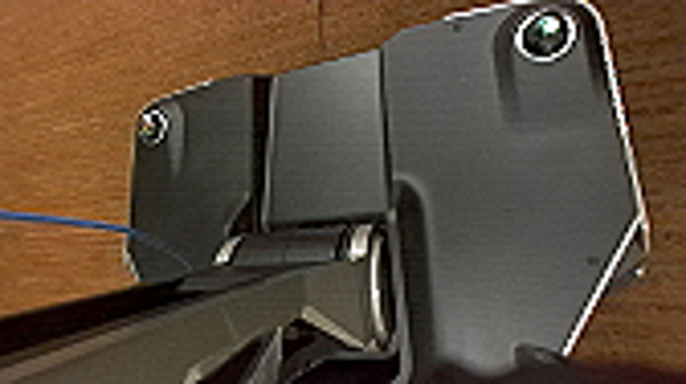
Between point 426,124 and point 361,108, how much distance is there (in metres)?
0.103

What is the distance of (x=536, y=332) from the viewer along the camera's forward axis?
1.134 feet

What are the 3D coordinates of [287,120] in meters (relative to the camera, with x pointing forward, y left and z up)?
(0.523, 0.077, 0.101)

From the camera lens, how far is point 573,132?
14.44 inches

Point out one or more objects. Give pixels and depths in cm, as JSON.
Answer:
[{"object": "brown wood floor", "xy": [71, 124], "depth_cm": 107.4}]

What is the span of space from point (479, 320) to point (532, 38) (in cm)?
29.2

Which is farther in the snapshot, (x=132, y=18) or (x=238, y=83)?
(x=132, y=18)

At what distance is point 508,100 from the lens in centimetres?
39.3

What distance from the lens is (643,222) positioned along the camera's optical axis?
33.3 cm

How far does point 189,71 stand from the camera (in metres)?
0.905

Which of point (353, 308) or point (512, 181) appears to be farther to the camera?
point (512, 181)

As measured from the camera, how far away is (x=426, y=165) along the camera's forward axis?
409 millimetres

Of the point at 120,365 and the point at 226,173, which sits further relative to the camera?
the point at 226,173

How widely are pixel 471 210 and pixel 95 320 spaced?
33.2 cm

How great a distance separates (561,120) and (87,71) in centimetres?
110.5

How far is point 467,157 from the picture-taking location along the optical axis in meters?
0.397

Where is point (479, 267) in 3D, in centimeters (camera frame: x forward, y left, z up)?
(37.4, -13.9, -7.7)

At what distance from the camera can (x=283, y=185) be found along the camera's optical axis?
503 millimetres
